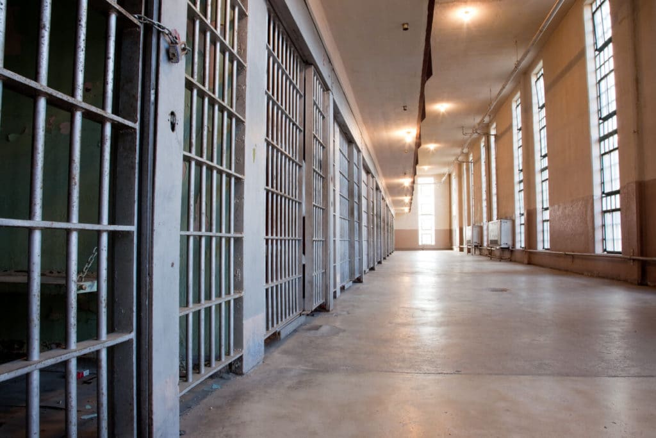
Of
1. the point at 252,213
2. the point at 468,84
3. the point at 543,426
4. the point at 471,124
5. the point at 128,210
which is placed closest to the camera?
the point at 128,210

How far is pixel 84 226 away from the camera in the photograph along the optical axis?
150 centimetres

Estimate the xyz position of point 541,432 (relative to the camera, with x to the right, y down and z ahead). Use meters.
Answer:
(1.10, 1.10, 2.07)

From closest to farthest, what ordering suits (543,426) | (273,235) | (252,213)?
1. (543,426)
2. (252,213)
3. (273,235)

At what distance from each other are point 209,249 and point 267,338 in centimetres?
157

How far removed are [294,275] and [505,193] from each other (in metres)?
17.8

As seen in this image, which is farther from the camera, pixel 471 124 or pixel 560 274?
pixel 471 124

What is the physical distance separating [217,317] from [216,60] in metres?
1.90

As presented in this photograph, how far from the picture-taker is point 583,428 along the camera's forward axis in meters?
2.11

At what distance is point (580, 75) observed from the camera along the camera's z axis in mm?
11500

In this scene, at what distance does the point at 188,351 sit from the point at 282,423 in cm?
65

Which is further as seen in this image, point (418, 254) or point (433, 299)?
point (418, 254)

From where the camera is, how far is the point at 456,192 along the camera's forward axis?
34969 millimetres

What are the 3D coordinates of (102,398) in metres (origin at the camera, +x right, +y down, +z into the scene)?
(-0.93, 0.74, 1.65)

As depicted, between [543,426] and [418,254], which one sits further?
[418,254]

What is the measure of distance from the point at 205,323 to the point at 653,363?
360 centimetres

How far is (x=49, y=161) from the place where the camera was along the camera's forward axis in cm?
321

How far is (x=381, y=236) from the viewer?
19812mm

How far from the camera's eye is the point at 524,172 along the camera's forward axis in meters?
16.8

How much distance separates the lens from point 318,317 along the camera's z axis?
5535mm

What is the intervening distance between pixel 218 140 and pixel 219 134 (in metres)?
0.05

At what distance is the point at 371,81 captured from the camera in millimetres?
8016

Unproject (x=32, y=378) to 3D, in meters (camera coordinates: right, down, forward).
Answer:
(-0.98, 0.53, 1.33)
